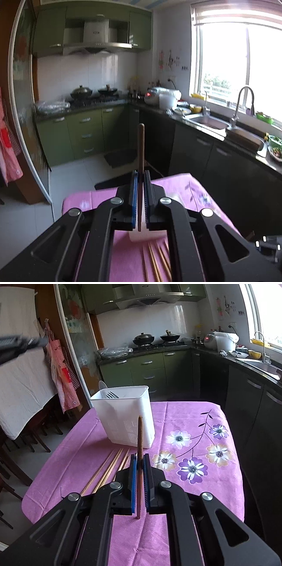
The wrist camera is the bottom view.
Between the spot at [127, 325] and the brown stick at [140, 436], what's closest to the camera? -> brown stick at [140, 436]
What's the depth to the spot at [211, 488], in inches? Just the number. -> 9.1
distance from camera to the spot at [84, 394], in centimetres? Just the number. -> 129.1
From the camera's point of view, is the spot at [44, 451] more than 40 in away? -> Yep
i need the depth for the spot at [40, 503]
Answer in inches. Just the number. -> 9.8
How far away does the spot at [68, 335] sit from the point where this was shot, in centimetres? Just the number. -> 90.6
